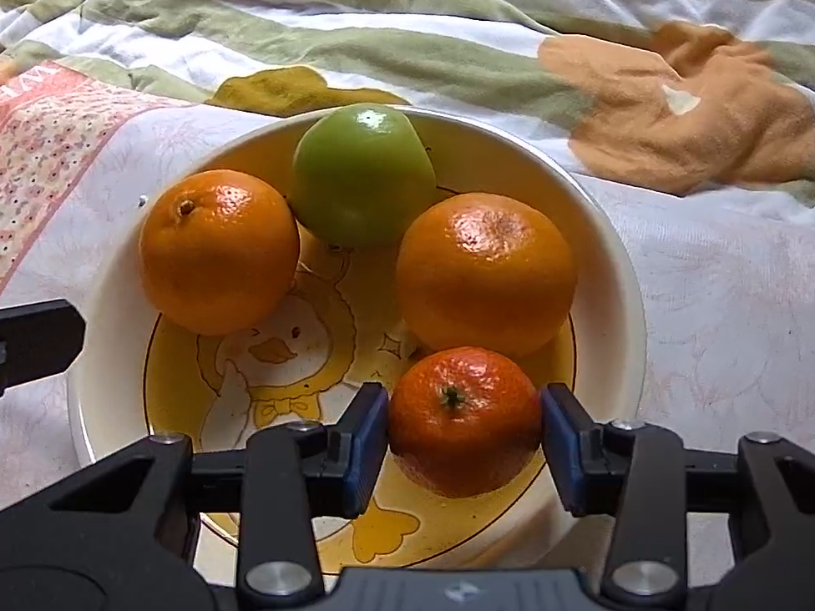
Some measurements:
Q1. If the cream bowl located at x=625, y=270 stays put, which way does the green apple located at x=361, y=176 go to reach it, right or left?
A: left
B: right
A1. B

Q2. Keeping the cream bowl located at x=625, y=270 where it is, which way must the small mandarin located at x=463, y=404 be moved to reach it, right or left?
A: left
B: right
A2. B

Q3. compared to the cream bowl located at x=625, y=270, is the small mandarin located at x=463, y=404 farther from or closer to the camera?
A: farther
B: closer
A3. B

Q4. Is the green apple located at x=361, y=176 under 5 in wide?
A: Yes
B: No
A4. A

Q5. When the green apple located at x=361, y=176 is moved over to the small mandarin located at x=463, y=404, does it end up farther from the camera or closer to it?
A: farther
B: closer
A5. B

